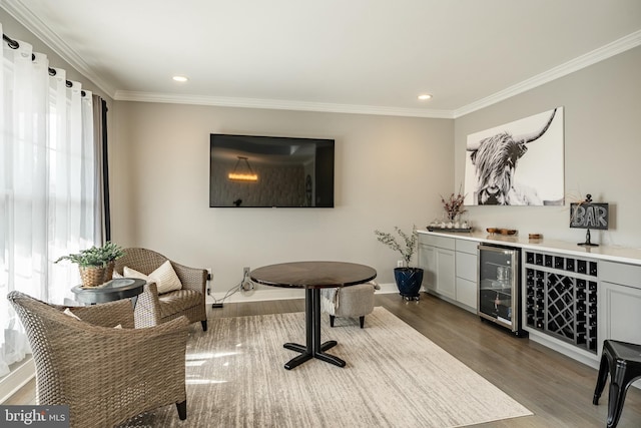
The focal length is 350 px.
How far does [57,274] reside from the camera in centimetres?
296

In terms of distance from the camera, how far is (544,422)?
209 cm

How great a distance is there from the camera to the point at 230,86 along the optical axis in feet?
13.6

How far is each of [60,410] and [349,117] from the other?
4388 millimetres

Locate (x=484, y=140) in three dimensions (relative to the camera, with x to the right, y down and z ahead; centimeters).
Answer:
(217, -97, 471)

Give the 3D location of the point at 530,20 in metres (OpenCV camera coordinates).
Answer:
(1.57, -1.44, 2.65)

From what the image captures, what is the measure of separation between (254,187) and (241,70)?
1491 millimetres

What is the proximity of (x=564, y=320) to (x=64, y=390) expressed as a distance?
354cm

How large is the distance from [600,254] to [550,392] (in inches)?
42.7

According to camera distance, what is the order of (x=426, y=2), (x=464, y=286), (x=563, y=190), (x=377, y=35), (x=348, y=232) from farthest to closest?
(x=348, y=232), (x=464, y=286), (x=563, y=190), (x=377, y=35), (x=426, y=2)

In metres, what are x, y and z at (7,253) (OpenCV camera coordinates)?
(-1.98, 0.25, 2.25)

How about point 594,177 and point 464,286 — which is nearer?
point 594,177

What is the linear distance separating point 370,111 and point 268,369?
12.1 feet

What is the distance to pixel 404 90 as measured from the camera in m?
4.31

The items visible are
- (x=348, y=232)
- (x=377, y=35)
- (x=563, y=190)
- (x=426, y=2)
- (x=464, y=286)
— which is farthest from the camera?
(x=348, y=232)

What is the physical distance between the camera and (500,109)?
445cm

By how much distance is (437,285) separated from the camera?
4.80 m

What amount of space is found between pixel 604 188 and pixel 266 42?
10.7ft

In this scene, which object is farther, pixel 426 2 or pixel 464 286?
pixel 464 286

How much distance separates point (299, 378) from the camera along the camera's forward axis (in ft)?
8.59

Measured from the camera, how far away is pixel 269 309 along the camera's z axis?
439cm

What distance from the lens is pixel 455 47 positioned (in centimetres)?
311

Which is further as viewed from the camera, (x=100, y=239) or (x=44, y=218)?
(x=100, y=239)
